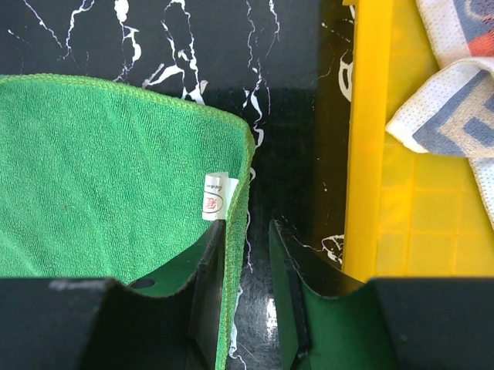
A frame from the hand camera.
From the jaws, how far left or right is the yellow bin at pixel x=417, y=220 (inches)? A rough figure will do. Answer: 4 in right.
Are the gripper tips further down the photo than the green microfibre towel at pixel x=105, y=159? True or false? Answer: True.
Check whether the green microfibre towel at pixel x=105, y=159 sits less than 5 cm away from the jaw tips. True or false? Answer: False.
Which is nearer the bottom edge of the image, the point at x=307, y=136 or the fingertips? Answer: The fingertips.
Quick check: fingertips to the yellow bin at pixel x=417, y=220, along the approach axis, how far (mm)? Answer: 19 mm.
